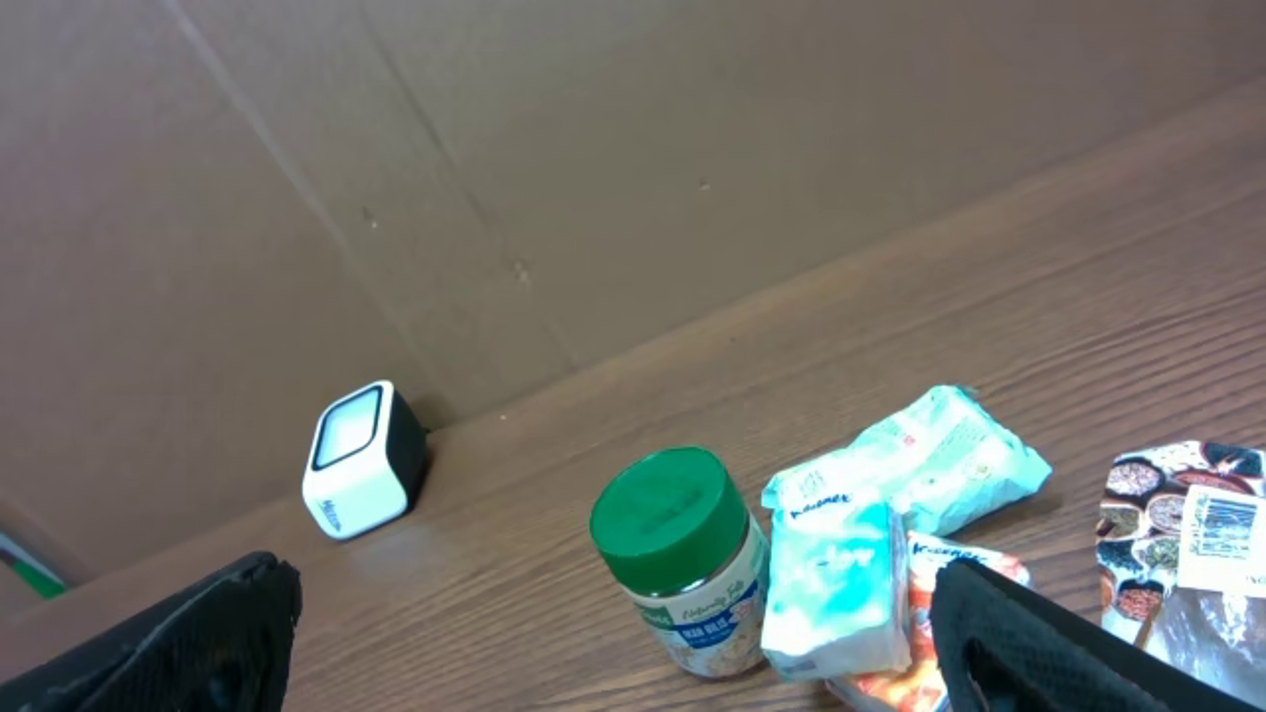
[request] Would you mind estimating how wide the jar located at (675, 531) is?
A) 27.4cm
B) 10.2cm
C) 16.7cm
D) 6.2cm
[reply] D) 6.2cm
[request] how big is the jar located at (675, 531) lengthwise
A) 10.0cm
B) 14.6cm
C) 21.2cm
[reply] A) 10.0cm
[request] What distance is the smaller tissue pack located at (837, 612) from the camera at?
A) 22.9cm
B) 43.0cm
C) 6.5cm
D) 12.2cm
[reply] A) 22.9cm
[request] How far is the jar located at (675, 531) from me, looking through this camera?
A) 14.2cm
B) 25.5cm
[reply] B) 25.5cm
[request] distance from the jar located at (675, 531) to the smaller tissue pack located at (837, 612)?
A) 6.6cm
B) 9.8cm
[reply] A) 6.6cm
